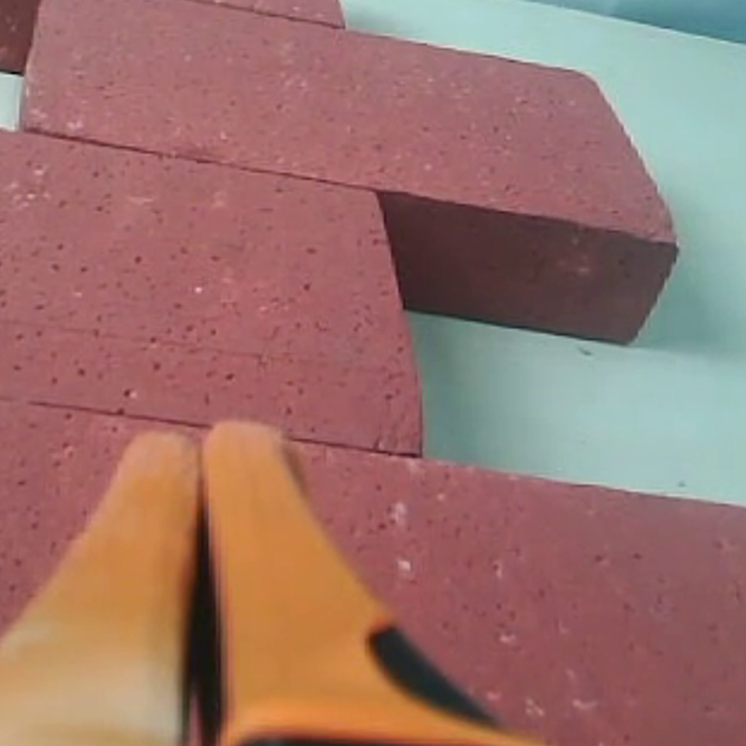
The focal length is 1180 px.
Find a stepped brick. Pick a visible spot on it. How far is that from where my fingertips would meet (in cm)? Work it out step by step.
Where the fingertips would meet: at (206, 515), depth ~ 12.0 cm
Stepped brick: at (361, 133), depth ~ 43.3 cm
Ahead = object depth - fingertip depth = 43.3 - 12.0 = 31.3 cm
Right of the fingertips ~ 5.5 cm
Down from the fingertips ~ -5.7 cm
Distance = sqrt(ahead**2 + right**2 + down**2) = sqrt(31.3**2 + 5.5**2 + (-5.7)**2) = 32.3 cm
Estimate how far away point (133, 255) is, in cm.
34.7
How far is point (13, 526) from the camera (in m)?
0.261
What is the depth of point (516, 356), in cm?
42.7
